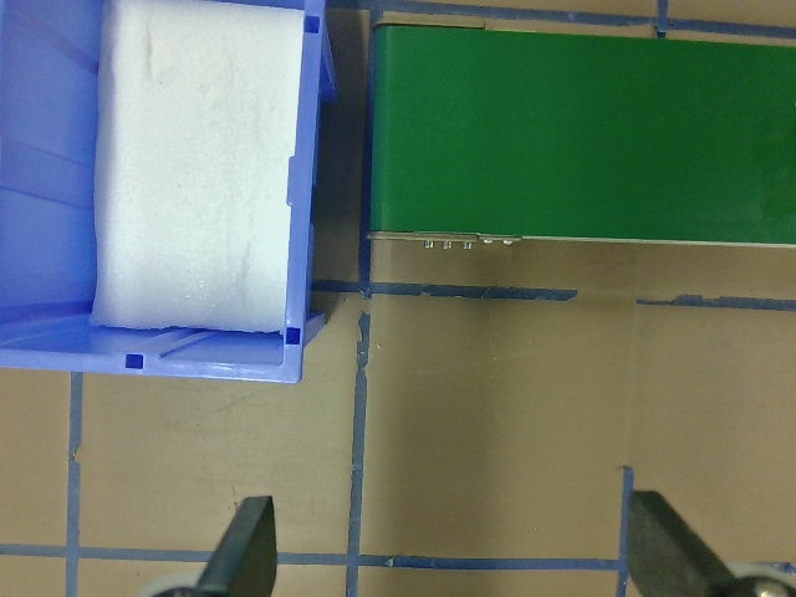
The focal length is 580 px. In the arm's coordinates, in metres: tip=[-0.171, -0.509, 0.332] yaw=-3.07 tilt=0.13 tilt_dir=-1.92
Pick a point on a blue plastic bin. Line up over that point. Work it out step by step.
Blue plastic bin: pixel (47, 36)
Going straight down, the gripper lands at: (399, 369)
Offset right in the picture ≈ -0.236 m
Offset up in the picture ≈ 0.240 m
Picture right, in the arm's axes = (cos(yaw), sin(yaw)) = (cos(-3.07), sin(-3.07)) = (-0.997, -0.072)
Picture up, in the arm's axes = (-sin(yaw), cos(yaw)) = (0.072, -0.997)
Move = offset right * picture right + offset up * picture up = -0.236 * (-0.997, -0.072) + 0.240 * (0.072, -0.997) = (0.253, -0.222) m
Target = tip + move = (-0.171, -0.509) + (0.253, -0.222) = (0.082, -0.731) m
Length of the move = sqrt(0.253^2 + (-0.222)^2) = 0.337 m
Lined up before moving (within 0.02 m)? 0.337 >= 0.02, so no
